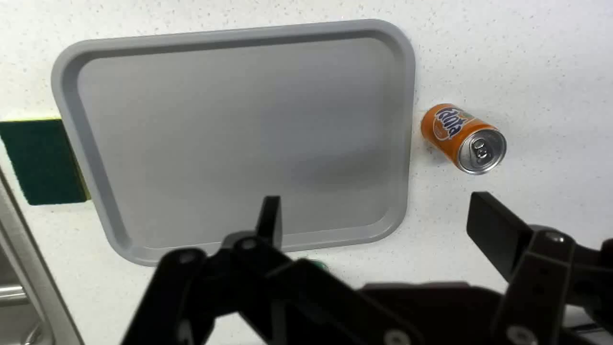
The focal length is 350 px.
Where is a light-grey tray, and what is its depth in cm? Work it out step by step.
Position in the image: (215, 139)
Edges: (76, 156), (412, 131)
Apparent span = √((412 - 76)² + (156 - 131)²) = 337 px
Real span ≈ 41.5 cm
Distance from the camera = focal length · real span / apparent span = 350 · 41.5 / 337 = 43.1 cm
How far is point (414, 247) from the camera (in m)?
0.55
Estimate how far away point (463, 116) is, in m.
0.40
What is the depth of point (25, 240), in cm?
48.0
